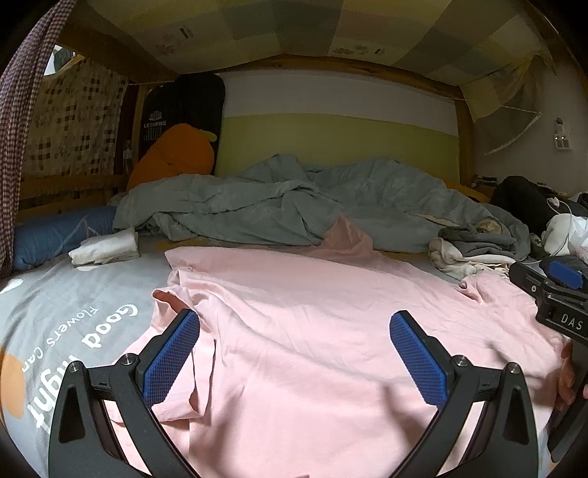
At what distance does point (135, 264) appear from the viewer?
385mm

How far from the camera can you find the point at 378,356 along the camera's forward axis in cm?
18.2

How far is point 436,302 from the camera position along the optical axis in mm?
262

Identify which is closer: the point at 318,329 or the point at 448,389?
the point at 448,389

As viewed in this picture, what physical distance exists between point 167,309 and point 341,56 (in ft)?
4.223

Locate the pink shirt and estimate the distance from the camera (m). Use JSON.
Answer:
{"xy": [312, 331], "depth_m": 0.227}

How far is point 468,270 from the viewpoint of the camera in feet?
1.085

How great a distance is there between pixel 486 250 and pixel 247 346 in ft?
1.523

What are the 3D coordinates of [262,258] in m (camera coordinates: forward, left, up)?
(0.388, 0.051, -0.023)

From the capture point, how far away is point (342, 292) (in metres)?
0.318

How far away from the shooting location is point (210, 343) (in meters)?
0.183

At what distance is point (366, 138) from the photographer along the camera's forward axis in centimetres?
107.0

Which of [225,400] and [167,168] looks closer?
[225,400]

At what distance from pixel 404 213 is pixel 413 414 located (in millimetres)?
629

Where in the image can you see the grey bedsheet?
[74,305]

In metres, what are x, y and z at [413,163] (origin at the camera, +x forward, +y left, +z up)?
(1.089, -0.691, 0.464)

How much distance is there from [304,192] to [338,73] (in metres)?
0.860

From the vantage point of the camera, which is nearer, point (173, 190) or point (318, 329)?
point (318, 329)

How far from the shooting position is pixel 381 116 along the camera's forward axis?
1.036 metres
